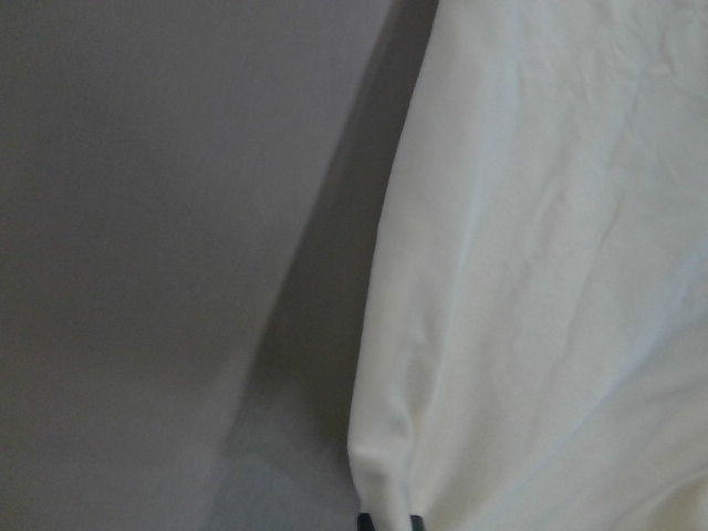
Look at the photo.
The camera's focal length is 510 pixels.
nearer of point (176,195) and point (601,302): Point (176,195)
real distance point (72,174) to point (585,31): 18.4 cm
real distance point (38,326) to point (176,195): 5.1 cm
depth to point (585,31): 19.5 cm
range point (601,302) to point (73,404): 19.5 cm
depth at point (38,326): 13.7 cm
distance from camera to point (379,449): 15.4 cm
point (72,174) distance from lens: 13.6 cm
